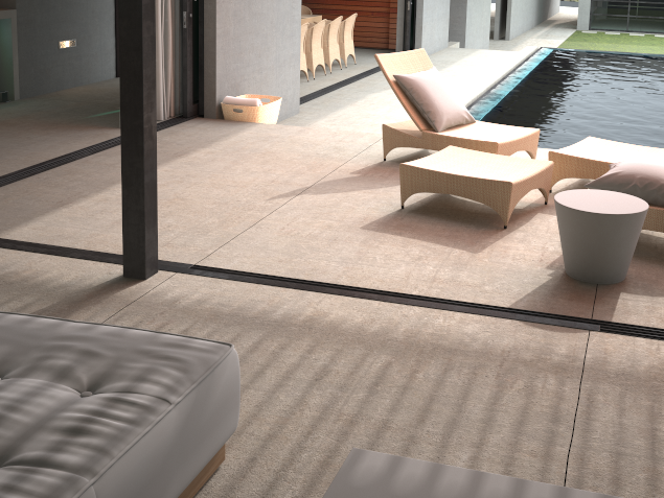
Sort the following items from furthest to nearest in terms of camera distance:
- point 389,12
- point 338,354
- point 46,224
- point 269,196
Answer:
point 389,12 → point 269,196 → point 46,224 → point 338,354

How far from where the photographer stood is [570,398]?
11.5ft

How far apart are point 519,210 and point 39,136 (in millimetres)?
4067

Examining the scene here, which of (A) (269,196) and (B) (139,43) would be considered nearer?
(B) (139,43)

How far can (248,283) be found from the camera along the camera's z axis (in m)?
4.56

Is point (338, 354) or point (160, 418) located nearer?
point (160, 418)

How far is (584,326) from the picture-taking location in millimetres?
4116

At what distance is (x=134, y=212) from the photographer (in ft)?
14.7

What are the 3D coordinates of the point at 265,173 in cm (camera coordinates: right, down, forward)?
(-48, -55, 671)

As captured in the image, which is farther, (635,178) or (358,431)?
(635,178)

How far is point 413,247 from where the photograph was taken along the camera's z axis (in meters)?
5.17

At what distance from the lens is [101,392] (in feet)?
8.75

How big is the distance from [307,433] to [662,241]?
2993mm

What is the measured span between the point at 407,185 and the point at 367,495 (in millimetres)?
3554

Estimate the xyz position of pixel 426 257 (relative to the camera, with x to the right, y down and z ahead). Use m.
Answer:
(0.51, 0.04, 5.03)

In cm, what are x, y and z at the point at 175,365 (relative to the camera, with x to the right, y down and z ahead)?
(-45, 33, 277)

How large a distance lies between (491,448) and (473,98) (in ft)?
30.8

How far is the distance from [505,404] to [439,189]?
8.06 feet

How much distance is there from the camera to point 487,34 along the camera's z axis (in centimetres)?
2267

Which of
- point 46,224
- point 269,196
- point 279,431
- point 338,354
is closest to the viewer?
point 279,431

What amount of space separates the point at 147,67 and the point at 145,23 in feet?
0.68

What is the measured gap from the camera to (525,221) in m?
5.69

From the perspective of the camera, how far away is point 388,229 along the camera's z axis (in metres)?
5.50
